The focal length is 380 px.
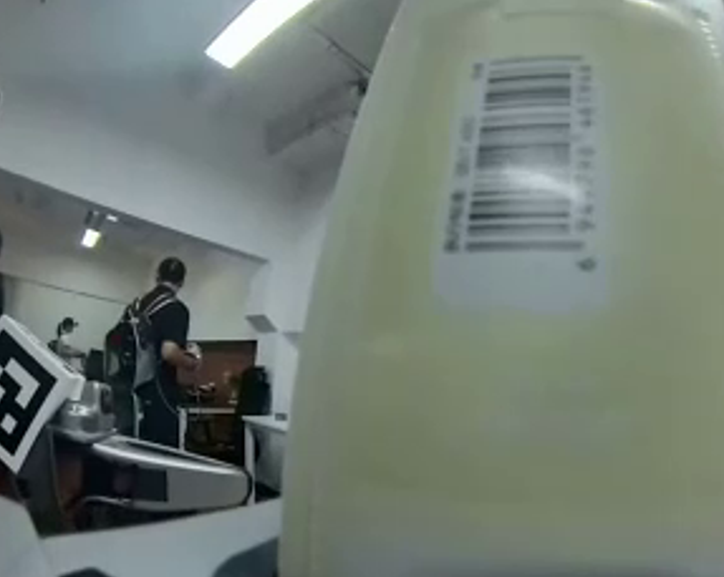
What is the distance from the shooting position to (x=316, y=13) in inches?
88.01

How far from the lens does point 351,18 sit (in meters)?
2.218

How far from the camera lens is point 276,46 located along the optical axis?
8.717ft

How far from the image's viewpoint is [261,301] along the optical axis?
3846mm

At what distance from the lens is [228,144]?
3546mm

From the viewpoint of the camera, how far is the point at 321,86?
9.878 feet

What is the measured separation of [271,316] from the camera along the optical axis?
376.9 cm

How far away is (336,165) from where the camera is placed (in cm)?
374.0

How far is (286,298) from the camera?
381.3 cm
